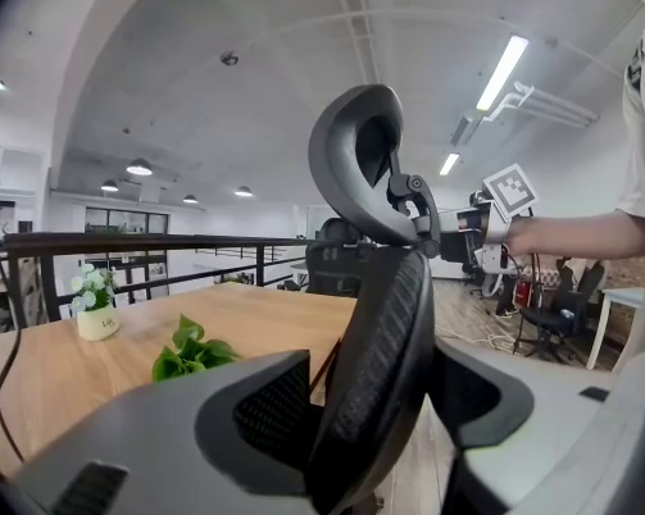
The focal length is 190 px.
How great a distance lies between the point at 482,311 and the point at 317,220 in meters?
4.834

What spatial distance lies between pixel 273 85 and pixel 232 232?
493.4 centimetres

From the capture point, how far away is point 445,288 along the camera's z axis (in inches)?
151.42

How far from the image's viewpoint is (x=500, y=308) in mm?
1926

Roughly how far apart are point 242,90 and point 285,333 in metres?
3.876

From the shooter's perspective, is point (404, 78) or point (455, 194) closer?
point (404, 78)

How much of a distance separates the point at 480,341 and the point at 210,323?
233.6cm

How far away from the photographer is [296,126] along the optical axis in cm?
373.3

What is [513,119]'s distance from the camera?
166.9 centimetres

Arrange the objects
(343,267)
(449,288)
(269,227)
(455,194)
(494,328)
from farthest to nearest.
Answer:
(269,227)
(455,194)
(449,288)
(494,328)
(343,267)

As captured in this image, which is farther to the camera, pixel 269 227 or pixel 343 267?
pixel 269 227

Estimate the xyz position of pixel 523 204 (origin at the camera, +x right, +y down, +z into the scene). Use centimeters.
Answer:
(26.2, -7.2, 16.5)

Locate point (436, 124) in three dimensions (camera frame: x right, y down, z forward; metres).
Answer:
(2.073, -2.572, 2.797)

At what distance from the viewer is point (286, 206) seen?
5930mm

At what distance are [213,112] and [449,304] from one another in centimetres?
577.3

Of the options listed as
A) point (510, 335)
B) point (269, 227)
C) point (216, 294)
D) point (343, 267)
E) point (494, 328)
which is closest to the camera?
point (216, 294)

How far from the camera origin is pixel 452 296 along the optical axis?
3.214m

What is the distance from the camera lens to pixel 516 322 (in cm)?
174.2

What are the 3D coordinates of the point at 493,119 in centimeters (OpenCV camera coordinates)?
(211.1, -182.2, 153.6)

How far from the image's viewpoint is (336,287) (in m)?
1.302

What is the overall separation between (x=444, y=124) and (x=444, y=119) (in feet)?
0.520

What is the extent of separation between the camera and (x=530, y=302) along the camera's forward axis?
2.081 meters

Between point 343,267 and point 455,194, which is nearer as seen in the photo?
point 343,267
